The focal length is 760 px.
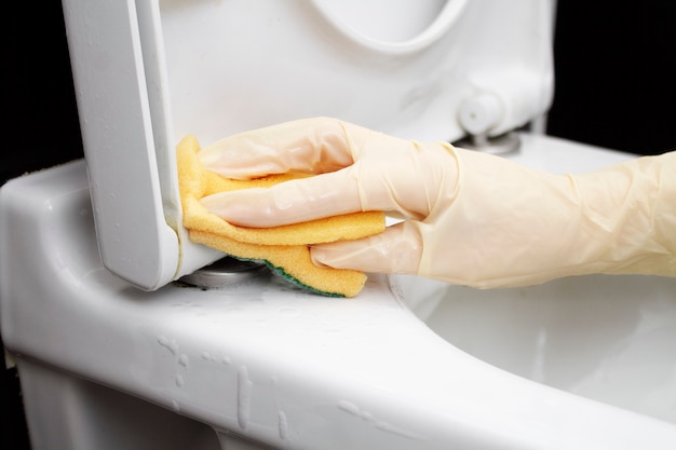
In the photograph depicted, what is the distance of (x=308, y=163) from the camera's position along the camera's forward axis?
1.86ft

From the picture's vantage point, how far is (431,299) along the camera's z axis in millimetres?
761

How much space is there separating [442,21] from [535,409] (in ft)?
1.59

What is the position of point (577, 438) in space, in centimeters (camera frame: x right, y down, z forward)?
(14, 12, 43)

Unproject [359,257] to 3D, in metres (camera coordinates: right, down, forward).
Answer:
(0.02, 0.02, 0.56)

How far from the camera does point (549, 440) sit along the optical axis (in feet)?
1.41

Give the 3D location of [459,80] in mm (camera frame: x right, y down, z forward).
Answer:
(147, -175, 914)

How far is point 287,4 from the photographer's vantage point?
629mm

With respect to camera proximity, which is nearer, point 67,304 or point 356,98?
point 67,304

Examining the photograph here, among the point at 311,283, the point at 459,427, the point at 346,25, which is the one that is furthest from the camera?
the point at 346,25

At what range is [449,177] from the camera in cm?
56

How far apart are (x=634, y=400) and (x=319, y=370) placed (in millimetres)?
362

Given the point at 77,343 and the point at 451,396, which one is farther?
the point at 77,343

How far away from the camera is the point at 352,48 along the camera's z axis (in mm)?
696

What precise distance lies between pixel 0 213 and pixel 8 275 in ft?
0.17

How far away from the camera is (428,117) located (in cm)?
88

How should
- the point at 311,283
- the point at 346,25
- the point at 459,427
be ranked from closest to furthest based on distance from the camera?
1. the point at 459,427
2. the point at 311,283
3. the point at 346,25

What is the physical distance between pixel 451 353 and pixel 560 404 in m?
0.08

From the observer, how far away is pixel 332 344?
1.67 feet

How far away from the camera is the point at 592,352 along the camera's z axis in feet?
2.43

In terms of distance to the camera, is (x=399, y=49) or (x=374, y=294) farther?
(x=399, y=49)

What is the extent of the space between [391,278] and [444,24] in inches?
12.8

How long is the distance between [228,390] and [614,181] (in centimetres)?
36
